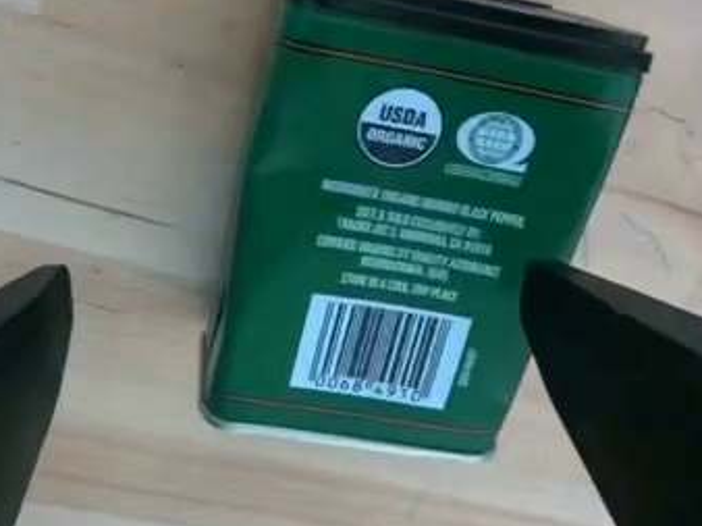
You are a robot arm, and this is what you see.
For pointing at the green spice tin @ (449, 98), the required shift in the wrist image is up.
To reach the green spice tin, the hand has to go right.
The camera is separated from the green spice tin by 4 in.
